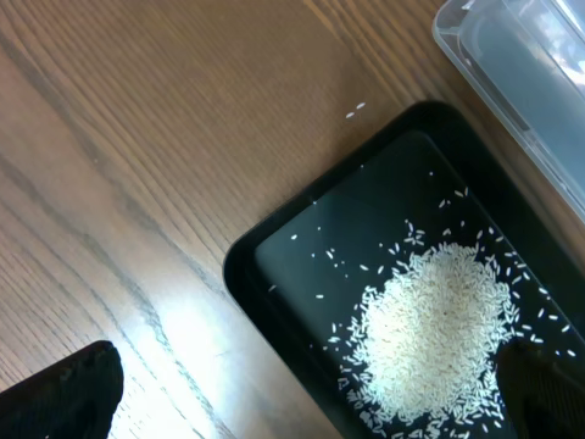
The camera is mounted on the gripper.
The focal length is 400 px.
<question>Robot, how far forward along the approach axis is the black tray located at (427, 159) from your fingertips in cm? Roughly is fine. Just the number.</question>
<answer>21</answer>
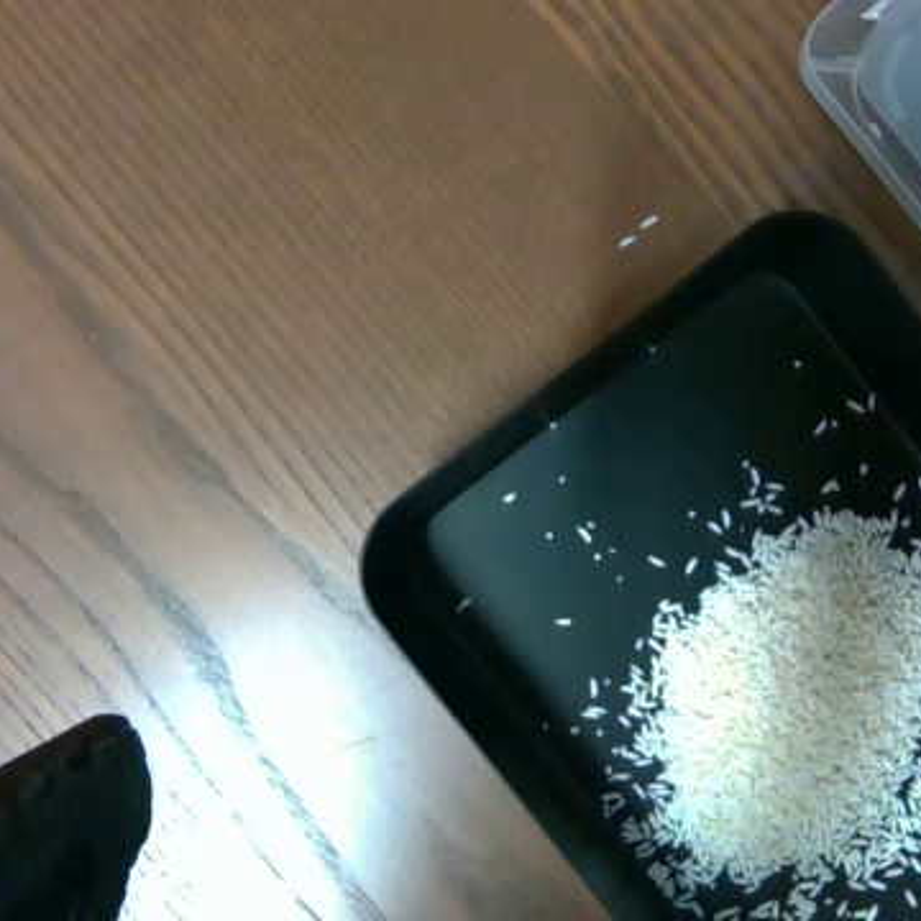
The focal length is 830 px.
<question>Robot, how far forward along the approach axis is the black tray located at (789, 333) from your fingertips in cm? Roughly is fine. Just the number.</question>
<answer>21</answer>
